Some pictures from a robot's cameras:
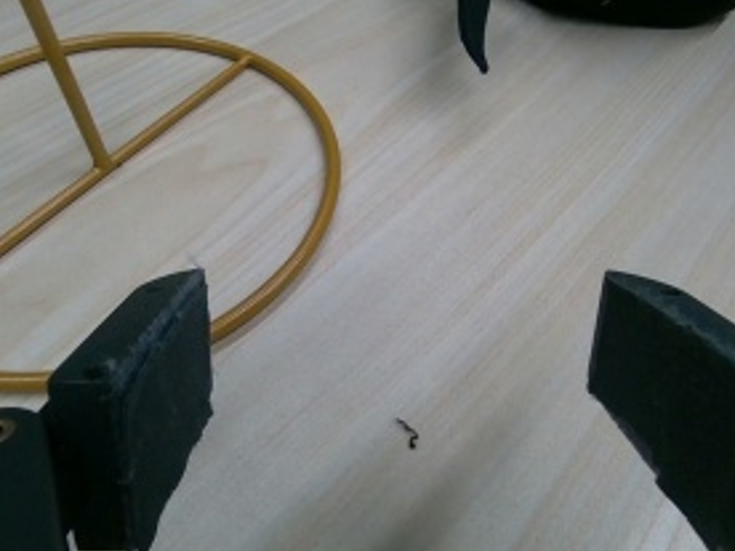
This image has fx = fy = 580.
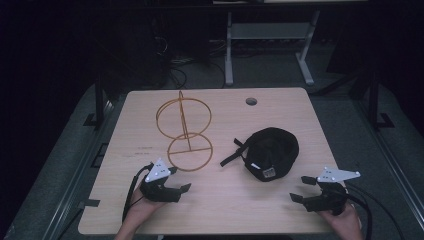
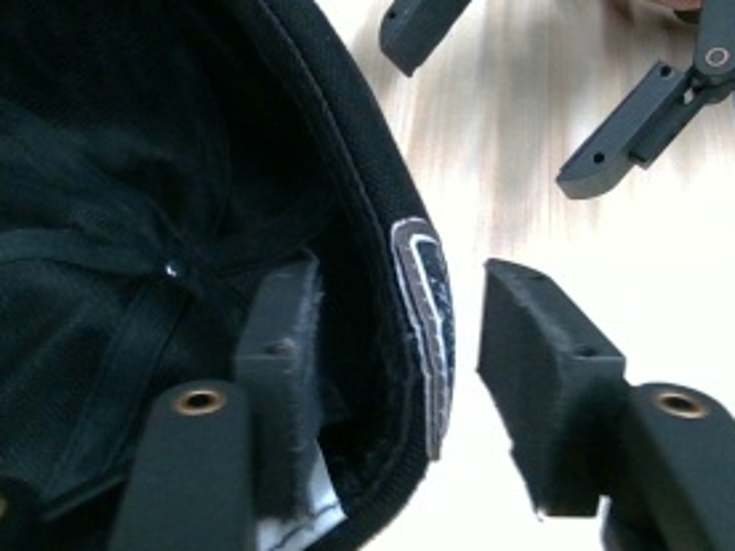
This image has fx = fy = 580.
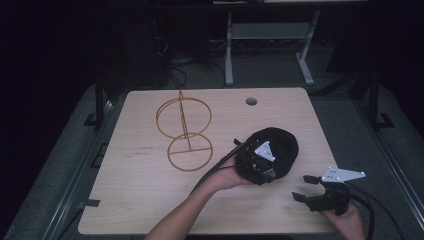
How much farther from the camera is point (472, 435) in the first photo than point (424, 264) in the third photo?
1.7 inches
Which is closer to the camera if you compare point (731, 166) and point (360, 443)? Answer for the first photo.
point (360, 443)
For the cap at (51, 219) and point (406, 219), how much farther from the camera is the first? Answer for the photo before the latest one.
approximately 3.3 inches
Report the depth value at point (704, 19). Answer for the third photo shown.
approximately 5.9 inches
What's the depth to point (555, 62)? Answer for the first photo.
approximately 9.6 inches
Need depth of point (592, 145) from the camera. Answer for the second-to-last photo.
approximately 6.2 inches
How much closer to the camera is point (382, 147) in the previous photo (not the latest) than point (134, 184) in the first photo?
3.5 inches
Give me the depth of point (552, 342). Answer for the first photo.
approximately 6.5 inches
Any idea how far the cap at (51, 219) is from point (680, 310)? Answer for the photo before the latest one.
approximately 8.5 inches
